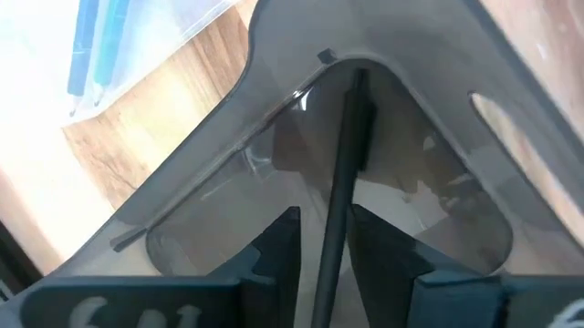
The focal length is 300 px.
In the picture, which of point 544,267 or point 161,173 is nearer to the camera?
point 544,267

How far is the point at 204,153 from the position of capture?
15.3 cm

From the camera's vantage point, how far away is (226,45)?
0.133 meters

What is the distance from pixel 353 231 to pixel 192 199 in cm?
10.3

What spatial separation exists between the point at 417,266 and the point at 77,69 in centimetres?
18.4

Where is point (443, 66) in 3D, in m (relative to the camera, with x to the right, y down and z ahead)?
(0.058, -0.040, 0.115)

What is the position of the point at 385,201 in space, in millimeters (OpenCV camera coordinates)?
(42, 16, 138)

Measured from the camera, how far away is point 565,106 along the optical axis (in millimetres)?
111

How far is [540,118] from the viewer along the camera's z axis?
11.4 cm

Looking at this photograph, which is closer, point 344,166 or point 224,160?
point 344,166

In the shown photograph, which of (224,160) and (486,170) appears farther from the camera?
(224,160)

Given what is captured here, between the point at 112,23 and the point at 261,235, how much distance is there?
0.135 m

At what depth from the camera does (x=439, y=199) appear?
0.132 metres

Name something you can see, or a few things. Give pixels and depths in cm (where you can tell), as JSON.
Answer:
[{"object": "grey bin", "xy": [474, 137], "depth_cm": 12.1}, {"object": "black pen", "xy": [342, 190]}]

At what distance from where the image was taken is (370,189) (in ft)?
0.453

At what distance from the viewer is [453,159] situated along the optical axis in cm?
12.6

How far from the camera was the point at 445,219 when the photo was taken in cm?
13.4

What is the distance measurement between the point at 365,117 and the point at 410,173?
33 millimetres
